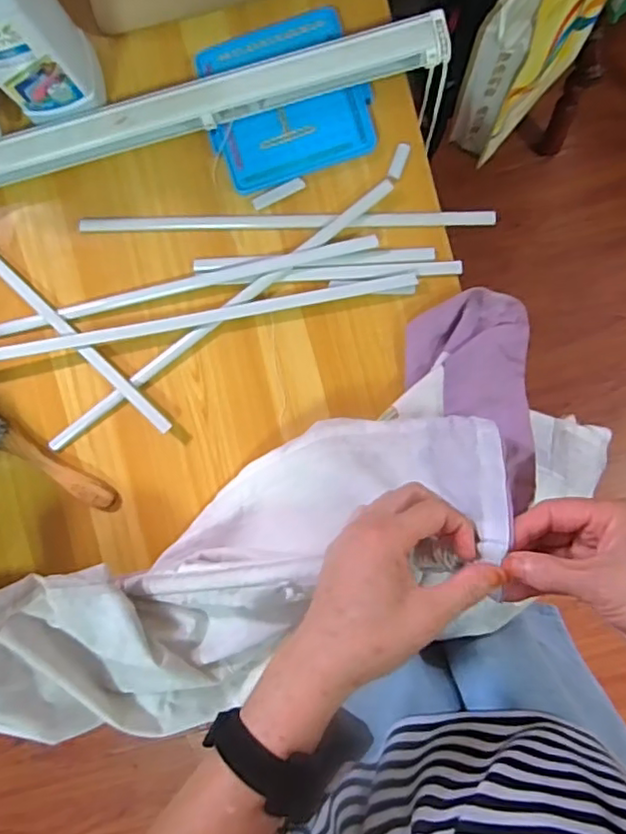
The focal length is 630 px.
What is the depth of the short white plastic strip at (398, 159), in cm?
63.2
